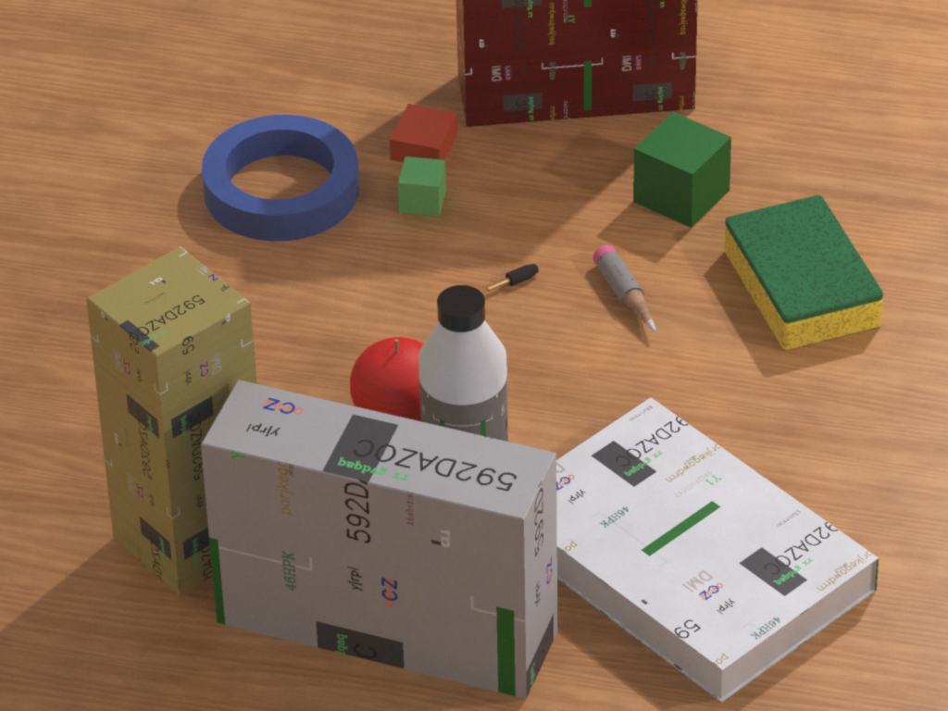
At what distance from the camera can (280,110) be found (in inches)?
114.04

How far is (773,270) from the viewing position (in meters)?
2.713

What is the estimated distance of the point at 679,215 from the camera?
2794 millimetres

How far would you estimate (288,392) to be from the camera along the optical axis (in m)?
2.450

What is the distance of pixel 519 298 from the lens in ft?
9.001

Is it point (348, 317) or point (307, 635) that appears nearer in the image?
point (307, 635)

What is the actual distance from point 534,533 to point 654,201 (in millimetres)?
464

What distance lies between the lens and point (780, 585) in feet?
8.199

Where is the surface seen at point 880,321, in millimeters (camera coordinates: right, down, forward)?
(274, -23, 2712)

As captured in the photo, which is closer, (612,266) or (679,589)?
(679,589)

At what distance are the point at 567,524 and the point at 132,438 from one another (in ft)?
0.921

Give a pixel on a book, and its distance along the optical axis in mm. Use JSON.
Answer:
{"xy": [699, 550], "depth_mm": 2523}

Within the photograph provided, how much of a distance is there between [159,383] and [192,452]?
72mm

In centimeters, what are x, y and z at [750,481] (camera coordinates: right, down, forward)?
(17.6, 8.1, 256.7)

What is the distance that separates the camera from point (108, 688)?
2486 mm

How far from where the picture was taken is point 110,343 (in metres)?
2.444

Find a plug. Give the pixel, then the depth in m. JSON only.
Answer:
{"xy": [516, 276], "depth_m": 2.747}

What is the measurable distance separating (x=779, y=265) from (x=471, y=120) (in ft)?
0.925
